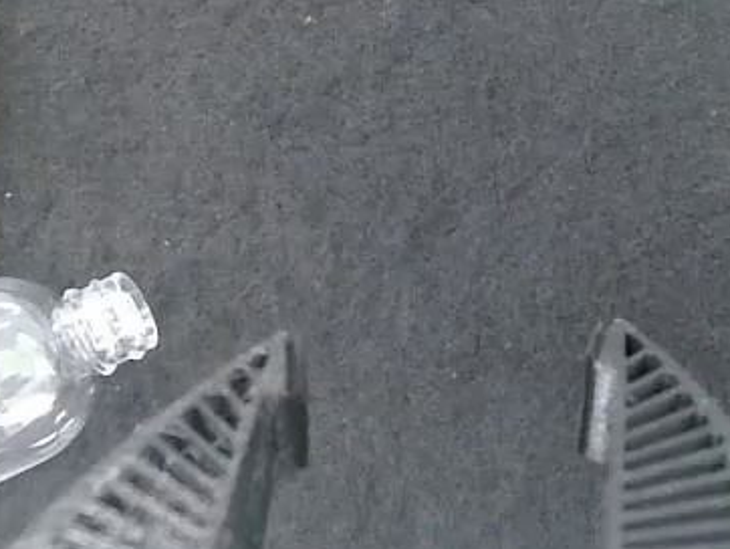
Operator: Please determine whether the point at column 230, row 99 is closer to the camera than the point at column 347, row 461. Answer in JSON.
Robot: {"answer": false}
Operator: Range to the point at column 646, row 243 (centimetres)? Round it. Answer in JSON.
Robot: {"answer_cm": 21}
Operator: How much distance separates the camera from the point at column 426, row 1 (centimetres)? Round it. Answer in JSON.
Robot: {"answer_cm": 25}
Operator: Using depth, how far is the point at column 603, row 156 from the point at column 426, row 1 (centimetres)? Round it. Answer in JSON.
Robot: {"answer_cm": 7}
Operator: Need depth of the point at column 295, row 186 from the camera. Measure in centimetres. Round it. Answer in JSON.
Robot: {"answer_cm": 23}
Operator: How far into the scene is the point at column 603, row 156, counting from the camera (centimetres)? Round it. Answer in JSON.
Robot: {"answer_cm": 22}
